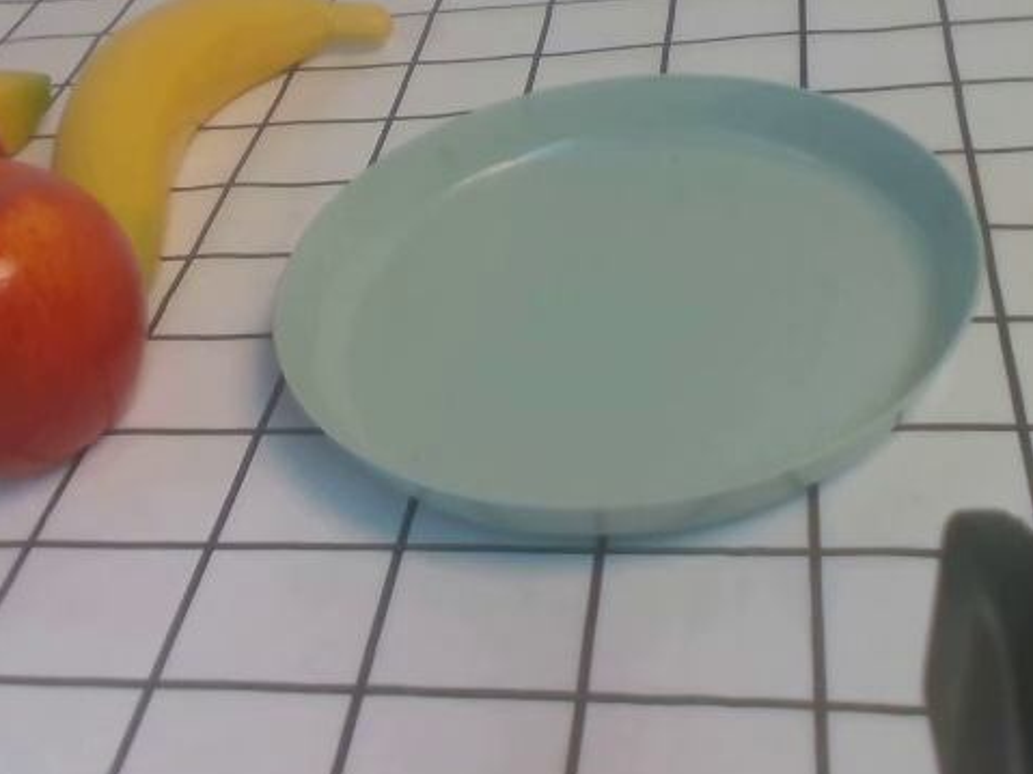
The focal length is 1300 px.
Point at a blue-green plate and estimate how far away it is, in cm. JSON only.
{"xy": [620, 307], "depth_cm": 36.8}
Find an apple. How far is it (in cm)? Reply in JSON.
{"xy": [1, 318], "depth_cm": 30.8}
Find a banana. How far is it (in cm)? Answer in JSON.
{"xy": [180, 61], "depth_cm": 45.1}
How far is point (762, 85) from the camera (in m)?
0.415
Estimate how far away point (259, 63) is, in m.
0.491
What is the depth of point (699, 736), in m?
0.264
